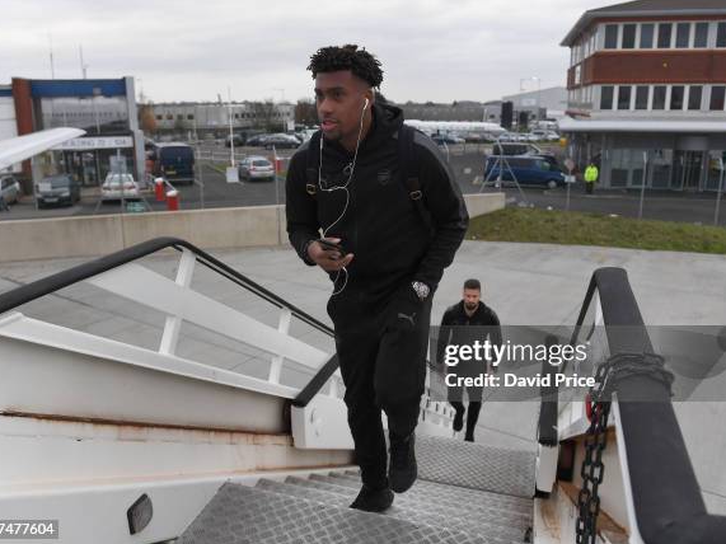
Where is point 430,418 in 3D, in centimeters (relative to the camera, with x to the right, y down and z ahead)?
(70, 152, 676)

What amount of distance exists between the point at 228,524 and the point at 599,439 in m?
1.53

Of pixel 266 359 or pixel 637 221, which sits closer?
pixel 266 359

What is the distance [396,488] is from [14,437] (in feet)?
5.16

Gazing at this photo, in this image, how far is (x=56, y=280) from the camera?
2.34 meters

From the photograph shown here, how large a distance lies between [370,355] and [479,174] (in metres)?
32.4

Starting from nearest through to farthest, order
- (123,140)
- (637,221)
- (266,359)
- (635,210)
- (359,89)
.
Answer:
(359,89) < (266,359) < (637,221) < (635,210) < (123,140)

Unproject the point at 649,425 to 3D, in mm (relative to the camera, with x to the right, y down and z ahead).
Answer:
(611, 327, 1398)

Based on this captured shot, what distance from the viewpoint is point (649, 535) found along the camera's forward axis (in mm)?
1126

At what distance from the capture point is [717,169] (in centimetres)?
2886

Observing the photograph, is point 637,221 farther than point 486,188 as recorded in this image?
No

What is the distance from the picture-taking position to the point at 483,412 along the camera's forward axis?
709 cm

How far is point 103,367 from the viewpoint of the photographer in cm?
252

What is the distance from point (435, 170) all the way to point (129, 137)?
26.9m

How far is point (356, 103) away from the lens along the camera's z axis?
8.46 ft

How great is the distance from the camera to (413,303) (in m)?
2.64

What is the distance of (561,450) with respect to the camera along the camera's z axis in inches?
138

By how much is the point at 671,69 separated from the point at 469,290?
102ft

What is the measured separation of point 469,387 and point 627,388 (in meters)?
4.76

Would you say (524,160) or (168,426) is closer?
(168,426)

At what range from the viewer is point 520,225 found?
54.6 feet

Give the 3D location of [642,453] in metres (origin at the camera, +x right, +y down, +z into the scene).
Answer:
(0.56, 0.36, 1.31)

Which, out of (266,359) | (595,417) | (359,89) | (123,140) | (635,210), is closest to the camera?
(595,417)
